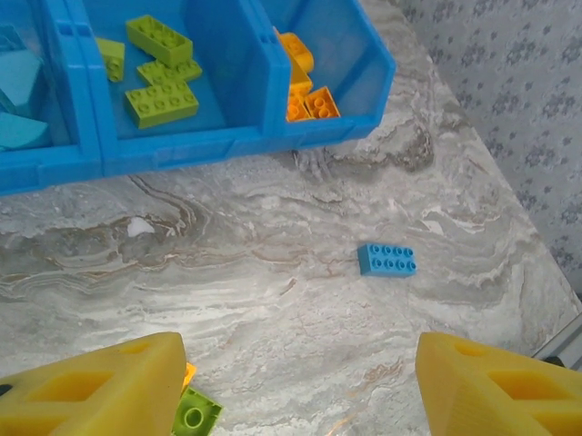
Operator: If I stand where the camera is, which way do I move my hand to go from the light blue brick near [380, 261] to the lime green brick near [156, 104], right or left?
Robot: left
Operator: Does the lime green brick near [156, 104] fall inside the left half of the frame?
Robot: yes
Operator: Would turning the camera right swing it toward or away from the light blue brick near [380, 261]?
Robot: toward
